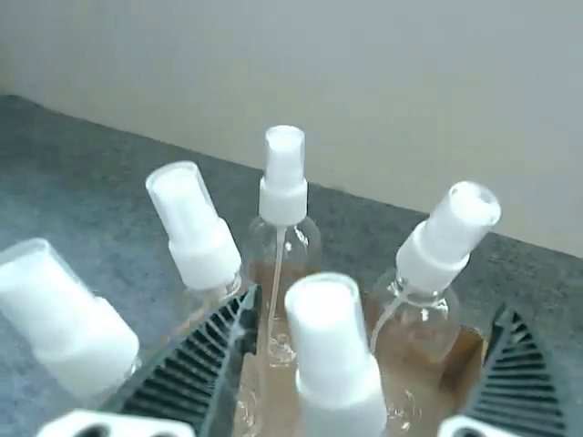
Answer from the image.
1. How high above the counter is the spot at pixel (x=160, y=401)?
142 millimetres
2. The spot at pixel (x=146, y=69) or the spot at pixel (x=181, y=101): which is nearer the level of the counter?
The spot at pixel (x=181, y=101)
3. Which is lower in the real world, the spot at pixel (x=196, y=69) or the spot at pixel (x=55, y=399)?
The spot at pixel (x=55, y=399)
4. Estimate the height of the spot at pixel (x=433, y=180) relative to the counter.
35 millimetres
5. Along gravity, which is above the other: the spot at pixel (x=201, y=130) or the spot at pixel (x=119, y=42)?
The spot at pixel (x=119, y=42)
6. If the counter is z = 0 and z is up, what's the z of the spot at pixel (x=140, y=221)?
0 millimetres
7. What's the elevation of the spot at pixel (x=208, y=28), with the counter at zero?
132 millimetres
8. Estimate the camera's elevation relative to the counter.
220 millimetres
